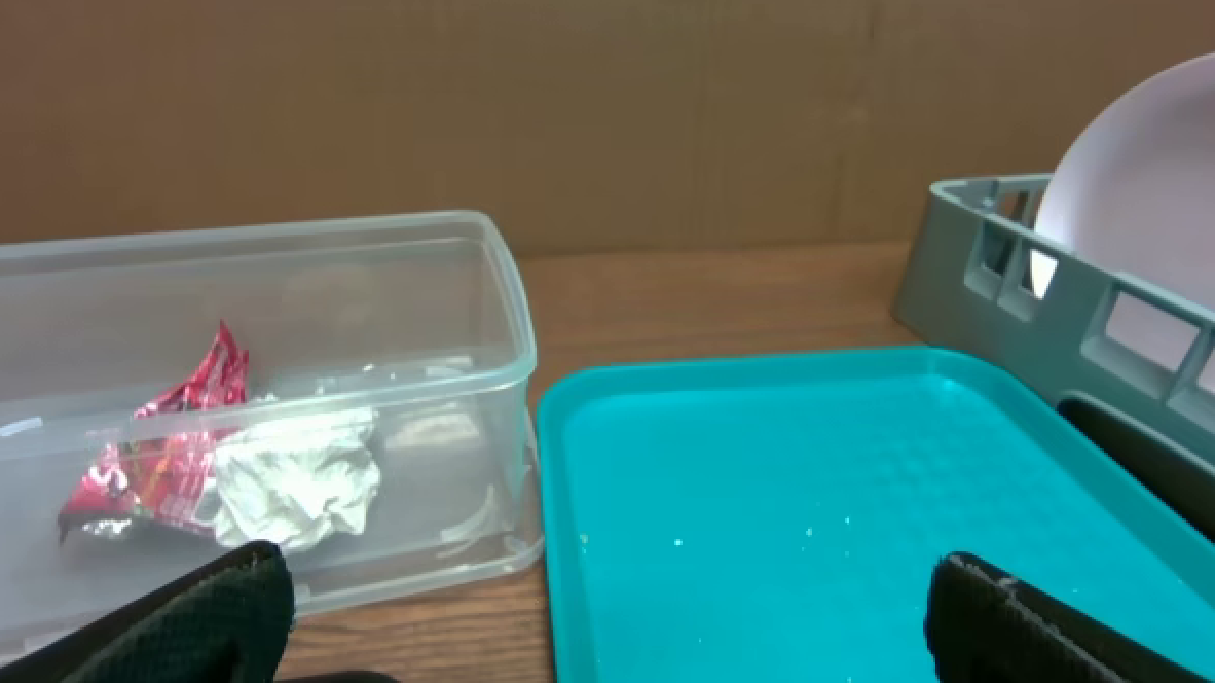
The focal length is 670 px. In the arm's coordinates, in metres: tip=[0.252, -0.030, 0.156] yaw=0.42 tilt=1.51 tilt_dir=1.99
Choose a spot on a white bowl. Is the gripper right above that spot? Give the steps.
White bowl: at (1156, 196)
Where the gripper would land: below the picture
Offset right in the picture: about 0.311 m
Offset up in the picture: about 0.305 m
Picture right, in the arm's axes = (cos(yaw), sin(yaw)) = (cos(0.42), sin(0.42)) = (0.913, 0.408)
Picture up, in the arm's axes = (-sin(yaw), cos(yaw)) = (-0.408, 0.913)
Move = offset right * picture right + offset up * picture up = 0.311 * (0.913, 0.408) + 0.305 * (-0.408, 0.913) = (0.160, 0.405) m
Goal = tip + move = (0.252, -0.030) + (0.160, 0.405) = (0.412, 0.375) m
Length of the move = sqrt(0.160^2 + 0.405^2) = 0.435 m
Lined up (within 0.02 m)? 0.435 >= 0.02, so no
